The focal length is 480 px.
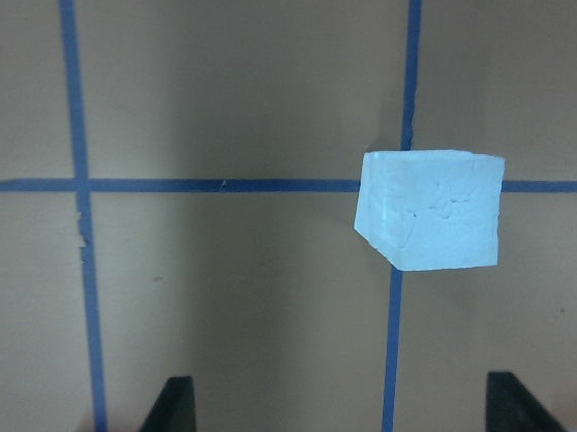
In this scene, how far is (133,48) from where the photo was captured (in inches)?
12.91

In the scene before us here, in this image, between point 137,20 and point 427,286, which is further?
point 427,286

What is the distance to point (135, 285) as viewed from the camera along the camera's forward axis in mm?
364

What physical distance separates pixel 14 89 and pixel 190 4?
131mm

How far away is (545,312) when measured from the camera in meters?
0.409

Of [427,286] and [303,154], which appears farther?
[427,286]

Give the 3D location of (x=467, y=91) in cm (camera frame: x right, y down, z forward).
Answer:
(13.6, -9.5, 36.0)

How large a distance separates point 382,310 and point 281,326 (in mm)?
83

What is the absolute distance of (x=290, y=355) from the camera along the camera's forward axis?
391 mm

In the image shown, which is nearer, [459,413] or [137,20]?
[137,20]

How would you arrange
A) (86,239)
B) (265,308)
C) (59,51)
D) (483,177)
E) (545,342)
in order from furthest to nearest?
(545,342)
(265,308)
(86,239)
(59,51)
(483,177)

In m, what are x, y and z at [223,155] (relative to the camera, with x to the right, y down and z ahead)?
(-0.047, -0.044, 0.350)

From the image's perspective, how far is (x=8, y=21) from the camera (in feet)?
1.037

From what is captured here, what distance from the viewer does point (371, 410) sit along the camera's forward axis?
410 millimetres

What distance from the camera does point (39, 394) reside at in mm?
375

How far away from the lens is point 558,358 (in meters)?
0.420

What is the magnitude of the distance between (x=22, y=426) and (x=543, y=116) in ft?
1.556

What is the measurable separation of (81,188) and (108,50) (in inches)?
3.85

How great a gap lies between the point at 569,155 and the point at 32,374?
0.454 meters

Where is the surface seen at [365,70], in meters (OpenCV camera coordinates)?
(0.056, -0.106, 0.348)

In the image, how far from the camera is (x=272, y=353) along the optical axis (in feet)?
1.275

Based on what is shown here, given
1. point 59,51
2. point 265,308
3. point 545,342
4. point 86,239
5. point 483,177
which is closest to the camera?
point 483,177

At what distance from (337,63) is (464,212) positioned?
15.2 cm
